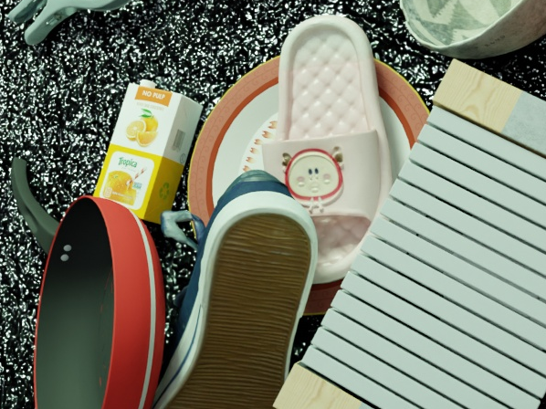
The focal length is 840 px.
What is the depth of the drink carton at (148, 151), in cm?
76.6
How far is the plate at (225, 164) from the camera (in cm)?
71.5
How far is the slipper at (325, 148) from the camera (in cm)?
67.3
